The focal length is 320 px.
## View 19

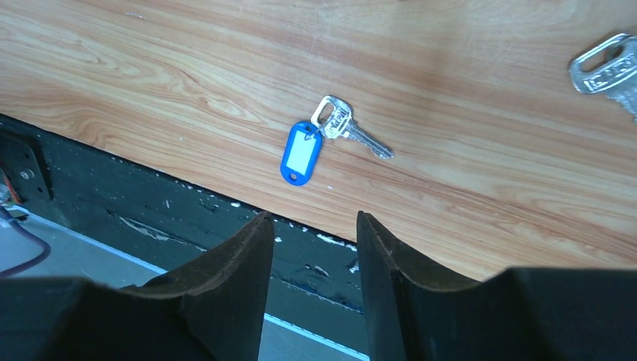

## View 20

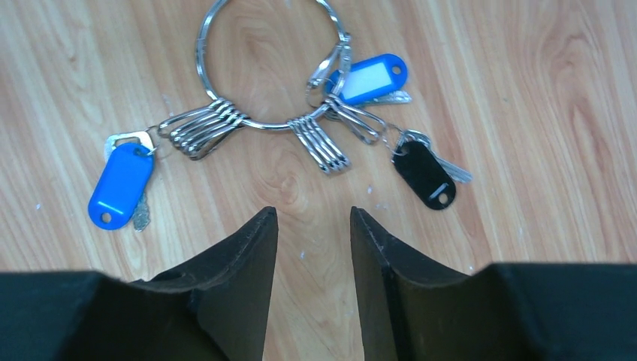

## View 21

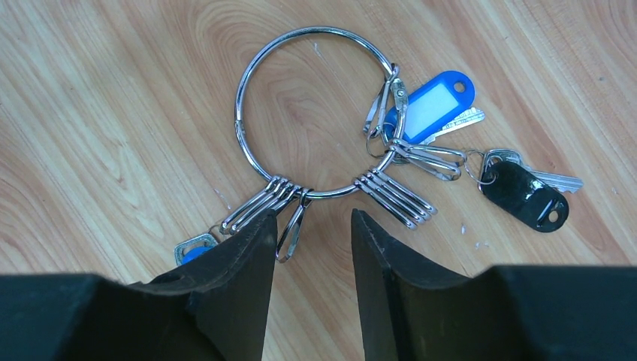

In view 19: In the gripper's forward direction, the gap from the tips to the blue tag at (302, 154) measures 6.5 centimeters.
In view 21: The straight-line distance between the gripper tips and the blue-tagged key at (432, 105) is 8.3 centimeters.
